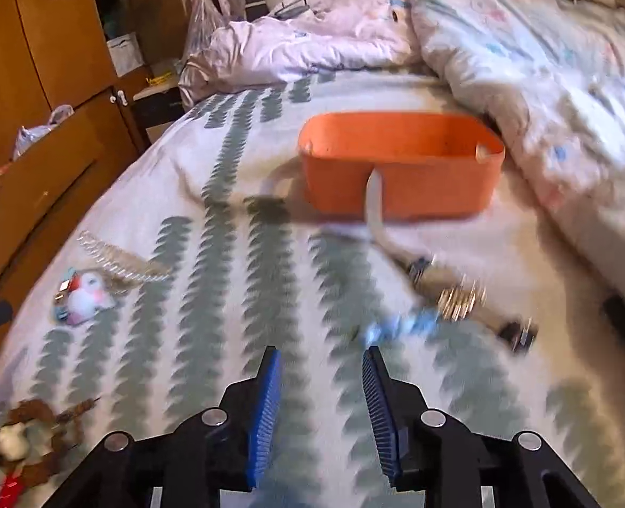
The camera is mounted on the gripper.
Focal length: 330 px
Input: distance camera the surface at (552, 153)
Output: Its depth is about 276mm.
Input: Give a pixel on the orange bin, and its distance along the optical axis in mm.
Output: (398, 182), 269mm
Input: Locate the bed with one point.
Output: (195, 231)
Input: Locate a rumpled duvet with one point.
Output: (563, 107)
